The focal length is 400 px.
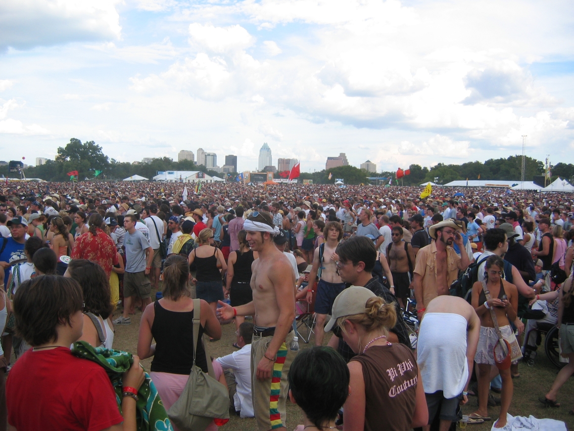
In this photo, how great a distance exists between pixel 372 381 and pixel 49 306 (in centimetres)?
148

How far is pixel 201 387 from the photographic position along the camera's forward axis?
2875 mm

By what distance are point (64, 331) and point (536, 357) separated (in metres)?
6.59

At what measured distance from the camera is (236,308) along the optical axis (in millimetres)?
3396

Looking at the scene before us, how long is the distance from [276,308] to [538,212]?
1779 cm

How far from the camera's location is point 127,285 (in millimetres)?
7148

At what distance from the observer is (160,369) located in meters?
2.96

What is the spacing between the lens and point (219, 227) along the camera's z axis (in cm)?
1080

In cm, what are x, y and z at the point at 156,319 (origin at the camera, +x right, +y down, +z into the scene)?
(-96, 77, 295)

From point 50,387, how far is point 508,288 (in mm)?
3960

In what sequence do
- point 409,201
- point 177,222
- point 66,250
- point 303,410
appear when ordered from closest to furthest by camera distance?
1. point 303,410
2. point 66,250
3. point 177,222
4. point 409,201

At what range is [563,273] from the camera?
16.7 feet

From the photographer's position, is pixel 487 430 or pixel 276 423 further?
pixel 487 430

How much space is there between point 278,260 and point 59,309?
1.80 m

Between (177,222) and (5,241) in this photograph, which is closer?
(5,241)

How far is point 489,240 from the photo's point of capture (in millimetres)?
4590

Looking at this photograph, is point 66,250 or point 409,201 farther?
point 409,201

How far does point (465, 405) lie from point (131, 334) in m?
5.01

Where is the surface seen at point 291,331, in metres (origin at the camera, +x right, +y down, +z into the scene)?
(0.04, 1.00, 3.46)

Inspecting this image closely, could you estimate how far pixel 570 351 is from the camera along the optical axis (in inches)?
173

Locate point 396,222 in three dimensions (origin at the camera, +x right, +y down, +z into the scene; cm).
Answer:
(226, 15, 823)

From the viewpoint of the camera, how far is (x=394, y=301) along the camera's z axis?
2.63 m

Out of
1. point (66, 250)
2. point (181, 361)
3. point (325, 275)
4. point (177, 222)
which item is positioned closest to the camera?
point (181, 361)
